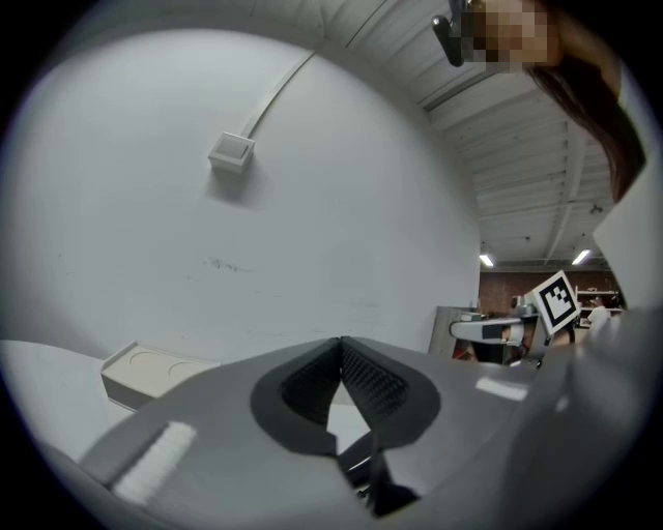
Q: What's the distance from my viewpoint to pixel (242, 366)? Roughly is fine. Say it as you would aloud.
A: Six centimetres.
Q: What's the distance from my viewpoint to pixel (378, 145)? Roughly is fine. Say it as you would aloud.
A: Fifty-five centimetres.
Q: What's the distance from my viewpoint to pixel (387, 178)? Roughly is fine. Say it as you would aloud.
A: Fifty-six centimetres.
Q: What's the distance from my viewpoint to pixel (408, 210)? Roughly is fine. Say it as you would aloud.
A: Sixty-one centimetres.
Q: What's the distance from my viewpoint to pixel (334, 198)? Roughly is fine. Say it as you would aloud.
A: Forty-five centimetres.
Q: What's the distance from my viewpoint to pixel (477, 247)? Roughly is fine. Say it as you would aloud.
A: One hundred nine centimetres.
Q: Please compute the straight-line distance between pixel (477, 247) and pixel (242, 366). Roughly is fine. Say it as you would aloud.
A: One hundred seventy centimetres.
